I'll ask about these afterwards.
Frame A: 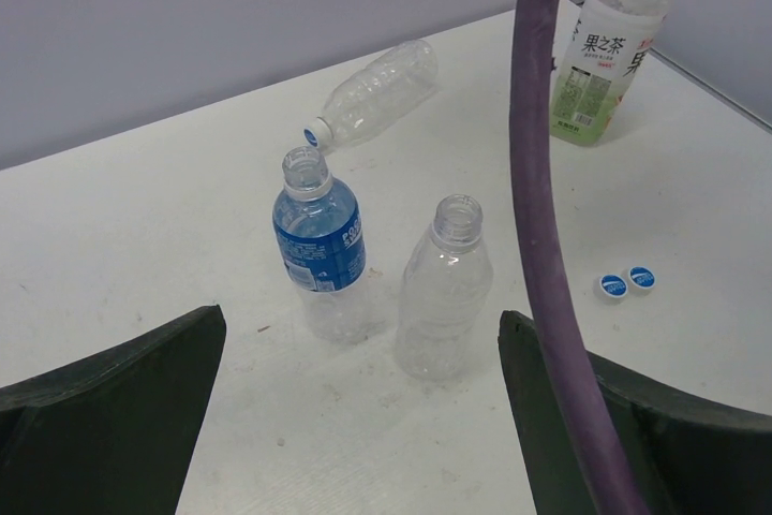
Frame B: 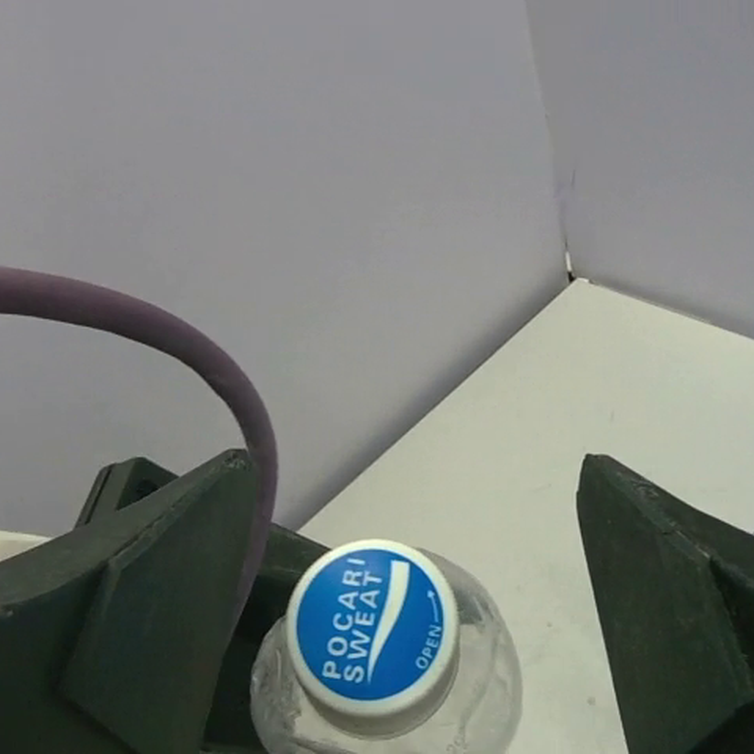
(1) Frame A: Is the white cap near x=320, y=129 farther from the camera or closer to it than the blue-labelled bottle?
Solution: farther
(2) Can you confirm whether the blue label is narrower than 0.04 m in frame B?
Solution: yes
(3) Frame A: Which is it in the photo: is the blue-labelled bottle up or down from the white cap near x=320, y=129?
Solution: down
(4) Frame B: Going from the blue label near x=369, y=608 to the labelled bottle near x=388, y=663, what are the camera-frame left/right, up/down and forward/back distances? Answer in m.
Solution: 0.003 to the right, 0.007 down, 0.004 back
